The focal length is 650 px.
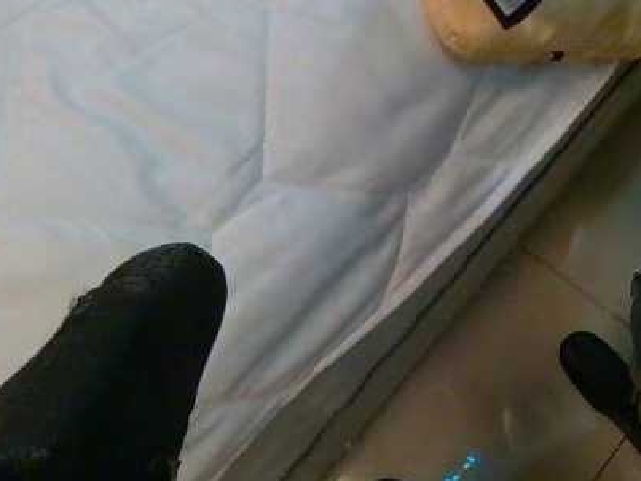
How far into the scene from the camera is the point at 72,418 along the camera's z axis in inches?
2.47

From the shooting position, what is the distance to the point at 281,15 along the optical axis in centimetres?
29.4

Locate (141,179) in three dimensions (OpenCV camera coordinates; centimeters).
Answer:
(-7.5, -2.6, 27.9)

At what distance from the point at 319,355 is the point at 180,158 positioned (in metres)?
0.123

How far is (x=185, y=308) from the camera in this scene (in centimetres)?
8.8

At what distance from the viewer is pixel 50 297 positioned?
267mm

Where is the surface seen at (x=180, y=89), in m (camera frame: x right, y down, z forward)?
(-0.060, -0.066, 0.287)

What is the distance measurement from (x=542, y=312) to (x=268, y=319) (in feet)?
1.950

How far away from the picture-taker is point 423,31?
0.973 feet

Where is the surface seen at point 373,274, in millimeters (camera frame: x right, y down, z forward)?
(28, 18, 337)

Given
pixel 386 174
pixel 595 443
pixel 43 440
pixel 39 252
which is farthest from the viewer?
pixel 595 443

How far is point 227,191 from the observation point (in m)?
0.285

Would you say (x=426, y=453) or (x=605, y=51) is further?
(x=426, y=453)

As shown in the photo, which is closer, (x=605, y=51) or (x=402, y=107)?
(x=402, y=107)

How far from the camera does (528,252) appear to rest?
32.93 inches

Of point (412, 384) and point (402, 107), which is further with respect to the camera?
point (412, 384)

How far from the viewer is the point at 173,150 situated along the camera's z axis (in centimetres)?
28.2

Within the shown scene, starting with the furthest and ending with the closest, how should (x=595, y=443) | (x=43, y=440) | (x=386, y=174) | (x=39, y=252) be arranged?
(x=595, y=443) > (x=386, y=174) > (x=39, y=252) > (x=43, y=440)

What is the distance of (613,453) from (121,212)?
683mm

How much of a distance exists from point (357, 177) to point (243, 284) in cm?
7.3

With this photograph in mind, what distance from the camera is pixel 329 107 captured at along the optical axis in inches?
11.60

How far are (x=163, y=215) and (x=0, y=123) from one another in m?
0.081

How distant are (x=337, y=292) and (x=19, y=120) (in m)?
0.162
